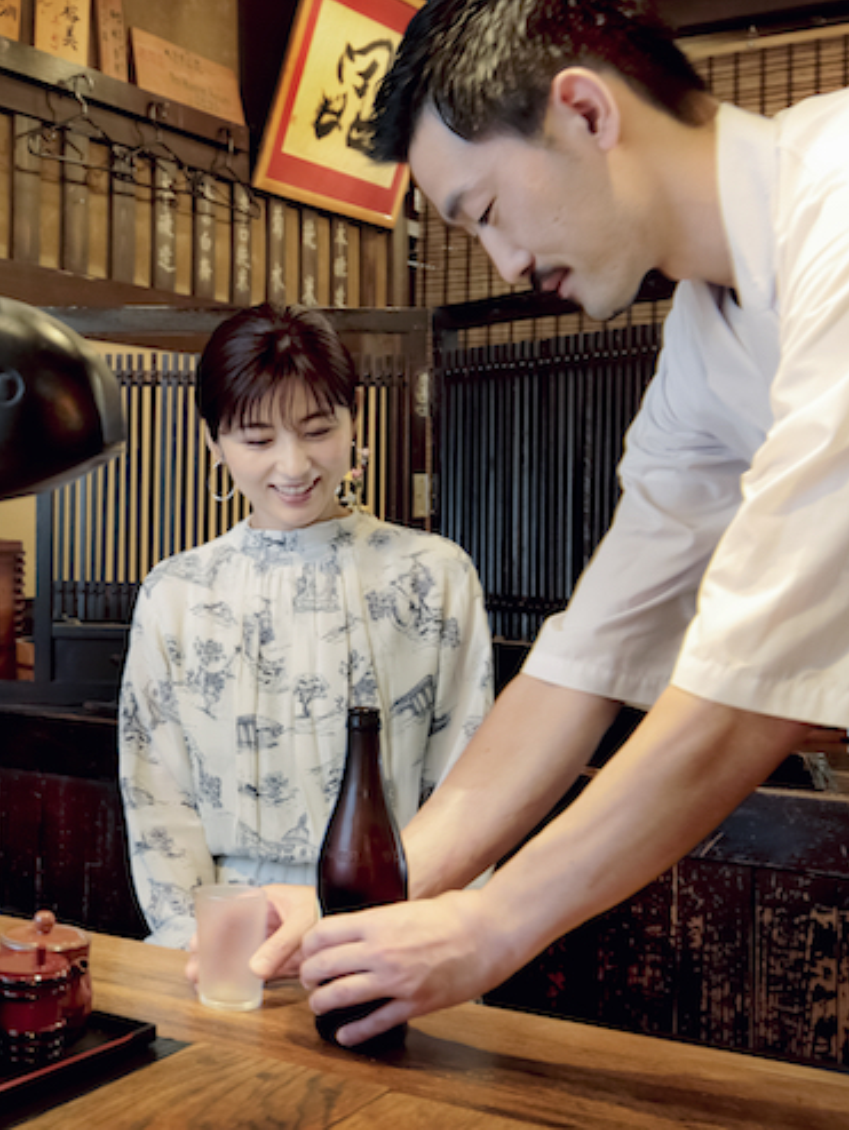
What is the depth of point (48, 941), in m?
1.19
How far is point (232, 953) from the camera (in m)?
1.30
